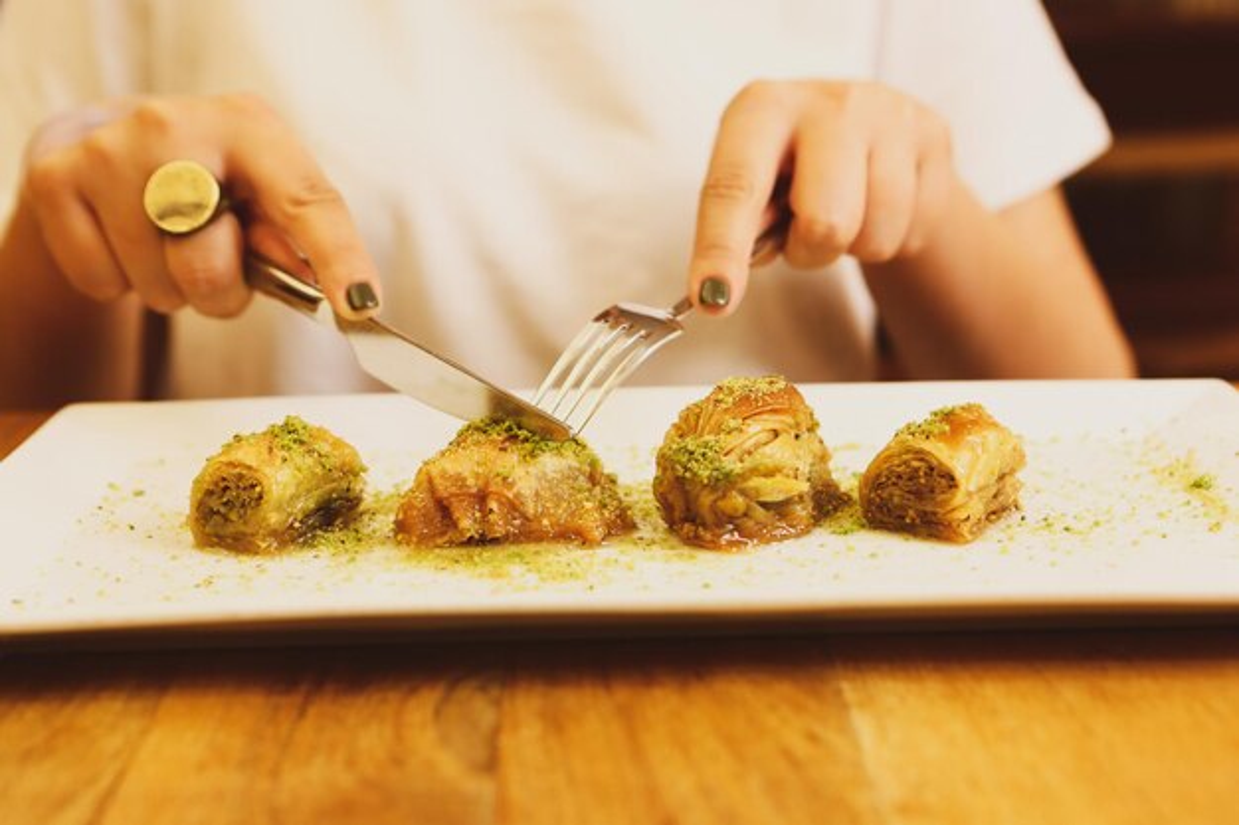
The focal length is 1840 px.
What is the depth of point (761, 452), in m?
0.479
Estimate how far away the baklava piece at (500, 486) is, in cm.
47.8
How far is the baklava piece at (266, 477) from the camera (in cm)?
48.1
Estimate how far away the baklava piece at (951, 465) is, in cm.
47.8
